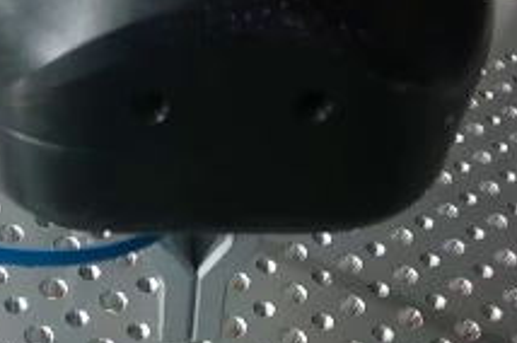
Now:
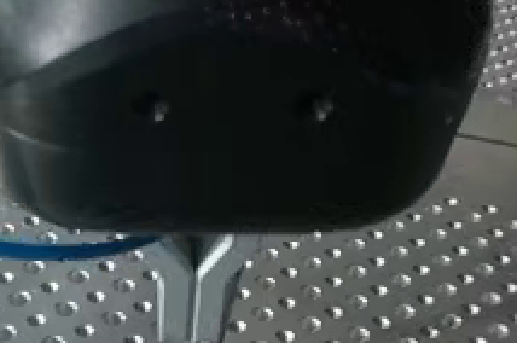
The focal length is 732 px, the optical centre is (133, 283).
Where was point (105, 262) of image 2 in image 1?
out of view
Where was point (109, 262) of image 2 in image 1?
hidden
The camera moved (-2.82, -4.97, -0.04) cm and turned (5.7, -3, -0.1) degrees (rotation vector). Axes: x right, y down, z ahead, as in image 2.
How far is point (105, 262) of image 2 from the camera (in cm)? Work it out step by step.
Same point in image 1: out of view, so can't triangulate
Depth ≈ 31.6 cm
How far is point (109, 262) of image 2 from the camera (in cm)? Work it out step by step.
Same point in image 1: hidden, so can't triangulate
Depth ≈ 31.6 cm
